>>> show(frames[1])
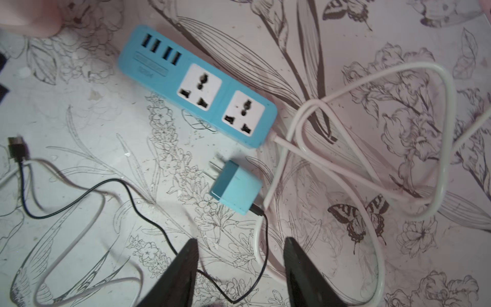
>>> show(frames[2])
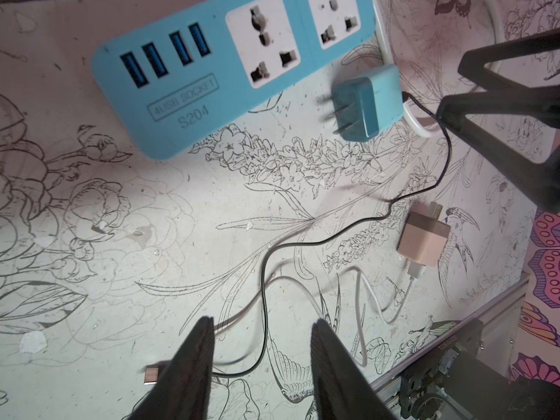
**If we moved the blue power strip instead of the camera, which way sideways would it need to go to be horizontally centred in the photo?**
Right

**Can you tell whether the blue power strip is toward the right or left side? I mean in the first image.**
Left

